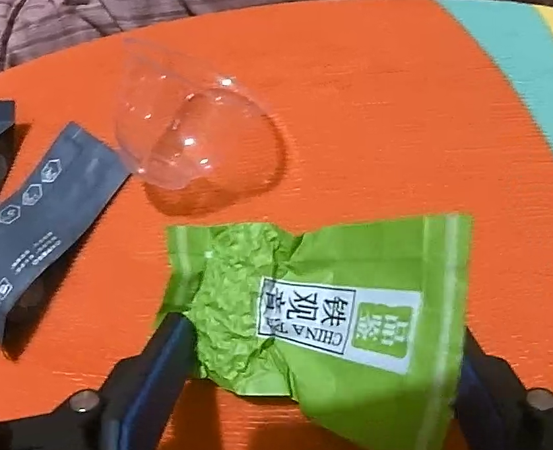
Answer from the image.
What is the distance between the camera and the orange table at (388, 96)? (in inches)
about 6.0 inches

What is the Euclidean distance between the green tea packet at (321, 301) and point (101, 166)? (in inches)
about 4.5 inches

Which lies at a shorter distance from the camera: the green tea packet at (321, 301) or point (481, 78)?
the green tea packet at (321, 301)

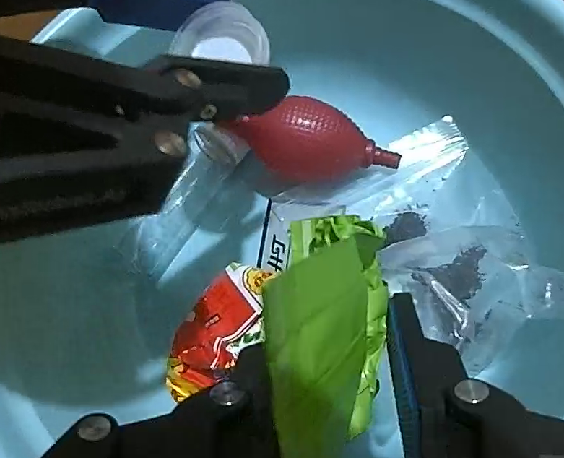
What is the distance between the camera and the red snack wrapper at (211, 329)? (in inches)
about 6.4 inches

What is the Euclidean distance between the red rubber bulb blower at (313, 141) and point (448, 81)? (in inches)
about 2.8 inches

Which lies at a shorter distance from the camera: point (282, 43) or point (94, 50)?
point (94, 50)

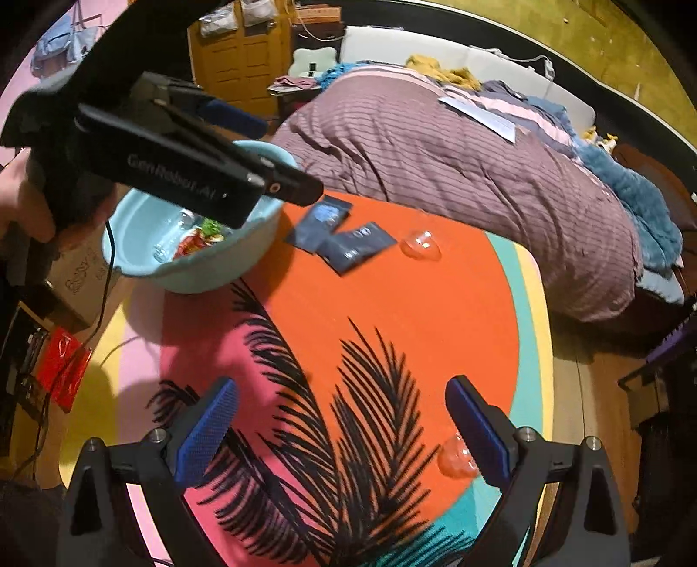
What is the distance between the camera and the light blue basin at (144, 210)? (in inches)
about 11.9 inches

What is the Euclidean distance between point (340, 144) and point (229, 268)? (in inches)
about 17.5 inches

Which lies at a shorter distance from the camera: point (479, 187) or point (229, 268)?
point (229, 268)

